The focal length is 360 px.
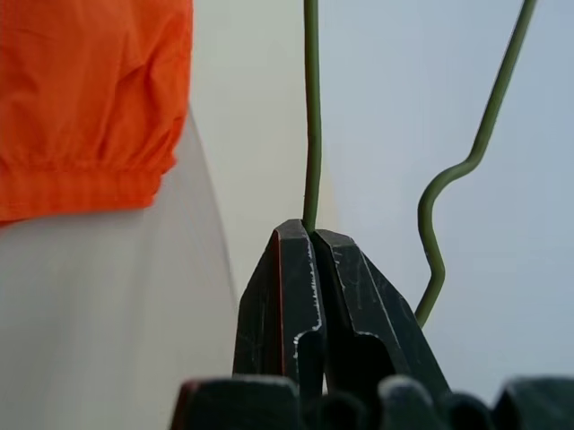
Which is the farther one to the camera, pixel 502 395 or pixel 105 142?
pixel 105 142

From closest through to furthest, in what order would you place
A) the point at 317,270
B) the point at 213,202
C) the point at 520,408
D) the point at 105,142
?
the point at 520,408 < the point at 317,270 < the point at 105,142 < the point at 213,202

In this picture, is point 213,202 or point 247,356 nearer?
point 247,356

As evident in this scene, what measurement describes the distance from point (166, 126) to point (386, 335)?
226 mm

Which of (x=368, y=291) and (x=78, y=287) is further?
(x=78, y=287)

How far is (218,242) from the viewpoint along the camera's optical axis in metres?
0.381

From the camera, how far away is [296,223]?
0.297 ft

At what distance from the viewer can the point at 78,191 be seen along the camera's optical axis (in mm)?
202

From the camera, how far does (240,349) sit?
0.203 feet

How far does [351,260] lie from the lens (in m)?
0.071

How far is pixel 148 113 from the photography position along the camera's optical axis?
23.6 cm

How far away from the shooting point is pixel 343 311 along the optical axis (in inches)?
2.44

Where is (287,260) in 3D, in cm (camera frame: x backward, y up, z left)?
(-7.1, -0.9, -0.1)

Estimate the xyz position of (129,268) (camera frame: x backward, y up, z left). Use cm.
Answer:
(-26.4, -4.1, 11.5)

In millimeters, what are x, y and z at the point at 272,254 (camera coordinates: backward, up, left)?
(-75, -9, 2)

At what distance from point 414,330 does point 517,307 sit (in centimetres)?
74.6

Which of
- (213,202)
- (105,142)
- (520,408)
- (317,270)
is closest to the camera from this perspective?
(520,408)

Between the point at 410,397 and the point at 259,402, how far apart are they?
23 millimetres

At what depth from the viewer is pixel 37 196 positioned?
18.1cm

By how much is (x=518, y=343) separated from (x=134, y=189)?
29.44 inches

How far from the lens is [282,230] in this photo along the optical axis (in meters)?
0.084

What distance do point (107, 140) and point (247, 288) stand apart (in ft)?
0.582
